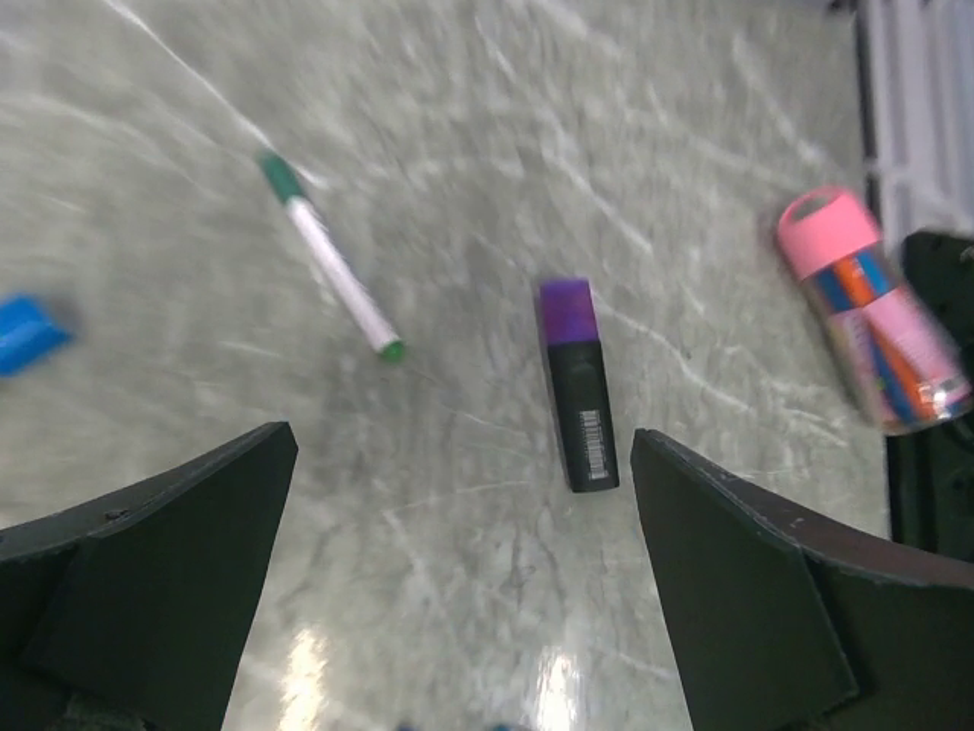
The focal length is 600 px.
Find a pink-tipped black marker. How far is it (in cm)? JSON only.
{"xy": [576, 369], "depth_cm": 29.1}
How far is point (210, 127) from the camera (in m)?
0.307
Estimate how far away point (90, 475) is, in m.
0.262
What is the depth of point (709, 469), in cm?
11.2
